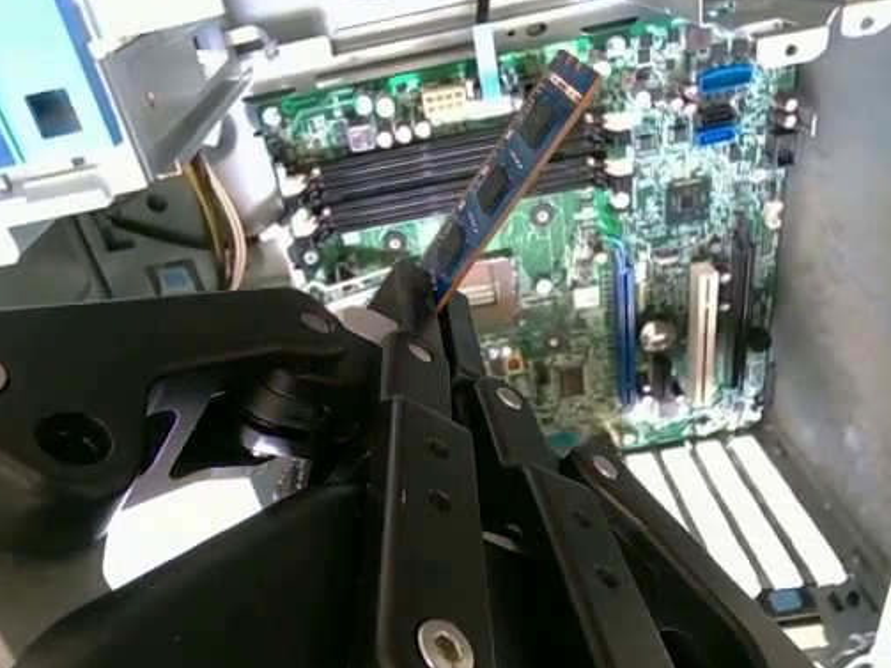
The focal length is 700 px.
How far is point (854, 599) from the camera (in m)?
0.325
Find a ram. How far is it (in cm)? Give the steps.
Pixel: (511, 172)
Endpoints: (434, 285), (584, 64)
Size in the image = √((584 - 434)² + (285 - 64)²) = 267 px
Real size ≈ 5.3 cm
Depth = focal length × real size / size in the image = 700 × 5.3 / 267 = 13.9 cm
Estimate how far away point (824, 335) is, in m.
0.340
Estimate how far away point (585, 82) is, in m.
0.131
